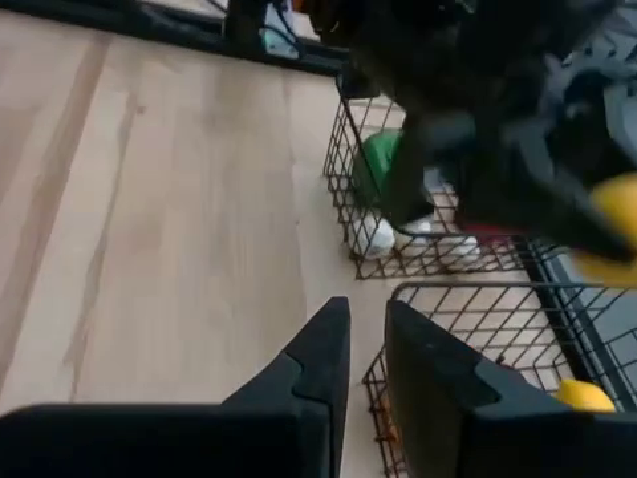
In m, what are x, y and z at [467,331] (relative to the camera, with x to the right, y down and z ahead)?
(0.162, 0.100, 0.459)

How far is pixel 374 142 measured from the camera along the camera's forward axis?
19.42 inches

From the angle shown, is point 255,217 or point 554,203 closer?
point 554,203

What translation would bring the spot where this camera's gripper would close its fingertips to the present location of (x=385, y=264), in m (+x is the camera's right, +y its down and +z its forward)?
(0.061, 0.009, 0.369)

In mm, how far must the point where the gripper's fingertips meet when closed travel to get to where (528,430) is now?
65

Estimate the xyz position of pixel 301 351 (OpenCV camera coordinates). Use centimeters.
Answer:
(-0.3, 1.9, 7.5)

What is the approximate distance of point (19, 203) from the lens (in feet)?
1.32

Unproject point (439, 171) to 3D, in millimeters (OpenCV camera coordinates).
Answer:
(56, -31, 196)

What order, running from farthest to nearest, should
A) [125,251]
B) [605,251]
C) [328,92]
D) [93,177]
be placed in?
[328,92]
[93,177]
[125,251]
[605,251]

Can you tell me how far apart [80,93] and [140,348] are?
1.085 feet

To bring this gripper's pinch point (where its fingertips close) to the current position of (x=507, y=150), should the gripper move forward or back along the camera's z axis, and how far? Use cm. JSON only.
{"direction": "forward", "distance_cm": 9.3}

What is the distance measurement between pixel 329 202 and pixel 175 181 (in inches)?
6.93

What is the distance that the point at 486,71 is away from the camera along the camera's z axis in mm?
226

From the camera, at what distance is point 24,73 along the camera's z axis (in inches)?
19.81

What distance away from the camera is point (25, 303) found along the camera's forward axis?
1.156 ft

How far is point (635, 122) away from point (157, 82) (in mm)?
3704

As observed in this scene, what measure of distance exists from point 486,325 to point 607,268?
0.946 feet

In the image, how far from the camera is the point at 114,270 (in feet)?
1.28

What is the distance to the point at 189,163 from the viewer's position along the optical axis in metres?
0.49

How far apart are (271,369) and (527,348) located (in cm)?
47.4

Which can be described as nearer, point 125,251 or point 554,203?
point 554,203

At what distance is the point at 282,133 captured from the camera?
0.57m

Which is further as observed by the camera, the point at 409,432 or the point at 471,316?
the point at 471,316

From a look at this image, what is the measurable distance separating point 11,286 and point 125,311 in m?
0.09

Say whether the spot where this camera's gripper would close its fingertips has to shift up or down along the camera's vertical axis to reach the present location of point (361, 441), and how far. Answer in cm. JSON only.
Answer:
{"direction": "down", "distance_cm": 15.1}

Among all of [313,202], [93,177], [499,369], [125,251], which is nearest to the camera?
[499,369]

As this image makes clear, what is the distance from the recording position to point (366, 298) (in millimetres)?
449
